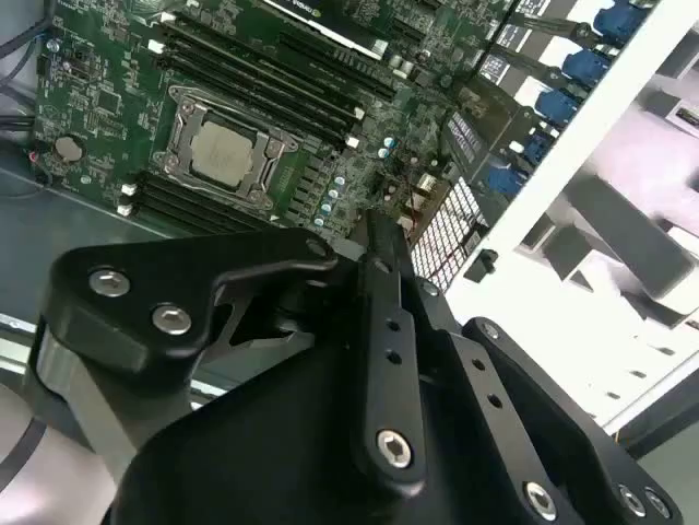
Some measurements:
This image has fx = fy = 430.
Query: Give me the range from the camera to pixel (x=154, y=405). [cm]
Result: 7.1 centimeters
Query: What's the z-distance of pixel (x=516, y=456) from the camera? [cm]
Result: 7.3 centimeters
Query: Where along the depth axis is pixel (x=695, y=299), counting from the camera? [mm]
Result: 249 millimeters
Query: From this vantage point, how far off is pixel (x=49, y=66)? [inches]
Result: 12.3 inches
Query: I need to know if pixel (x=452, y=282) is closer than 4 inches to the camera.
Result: No
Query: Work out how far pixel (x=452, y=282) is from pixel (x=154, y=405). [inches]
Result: 6.8 inches
